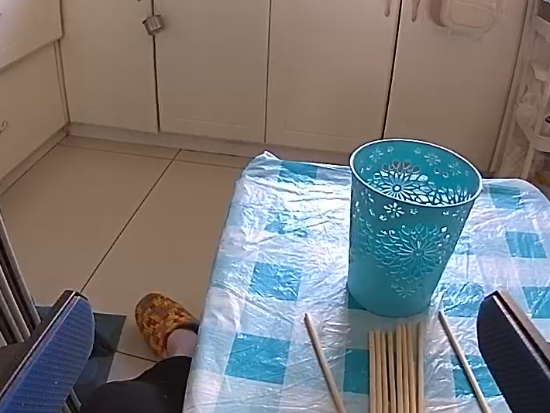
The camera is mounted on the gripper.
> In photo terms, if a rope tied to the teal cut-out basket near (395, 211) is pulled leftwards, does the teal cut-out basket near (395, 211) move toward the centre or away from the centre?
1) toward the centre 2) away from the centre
1
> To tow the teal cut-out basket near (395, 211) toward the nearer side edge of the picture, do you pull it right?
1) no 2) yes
2
